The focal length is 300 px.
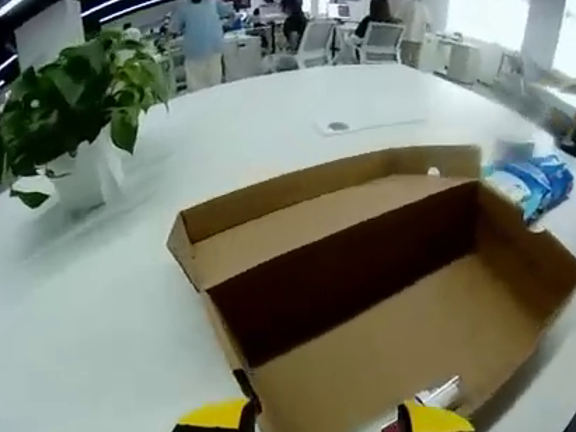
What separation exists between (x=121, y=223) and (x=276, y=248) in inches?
12.57

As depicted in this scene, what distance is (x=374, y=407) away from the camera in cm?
18.7

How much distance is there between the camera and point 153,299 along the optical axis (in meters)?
0.295

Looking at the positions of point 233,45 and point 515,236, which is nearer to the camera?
point 515,236

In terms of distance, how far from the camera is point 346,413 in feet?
0.612

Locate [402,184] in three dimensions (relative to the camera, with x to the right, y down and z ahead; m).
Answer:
(0.129, -0.039, 0.319)

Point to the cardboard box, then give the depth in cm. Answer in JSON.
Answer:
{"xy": [386, 293], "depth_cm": 26.9}

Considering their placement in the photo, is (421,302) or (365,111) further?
(365,111)

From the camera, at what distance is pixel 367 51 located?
2.647m

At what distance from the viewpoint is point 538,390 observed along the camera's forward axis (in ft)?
0.533

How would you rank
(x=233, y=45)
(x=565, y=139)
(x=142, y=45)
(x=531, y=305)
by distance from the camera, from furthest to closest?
1. (x=233, y=45)
2. (x=565, y=139)
3. (x=142, y=45)
4. (x=531, y=305)

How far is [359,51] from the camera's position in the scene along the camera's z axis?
8.714 feet

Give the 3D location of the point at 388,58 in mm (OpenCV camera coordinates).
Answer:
(995, -1741, 2726)

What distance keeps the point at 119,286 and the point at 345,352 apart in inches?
10.76

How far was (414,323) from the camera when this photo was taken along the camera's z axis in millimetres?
240

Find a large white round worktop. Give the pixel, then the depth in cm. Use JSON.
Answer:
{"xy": [76, 309], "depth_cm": 29.4}

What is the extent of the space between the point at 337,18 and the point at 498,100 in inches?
92.75

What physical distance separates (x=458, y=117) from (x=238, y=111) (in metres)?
0.553

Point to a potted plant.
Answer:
(69, 111)

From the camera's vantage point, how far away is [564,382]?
15.8 cm
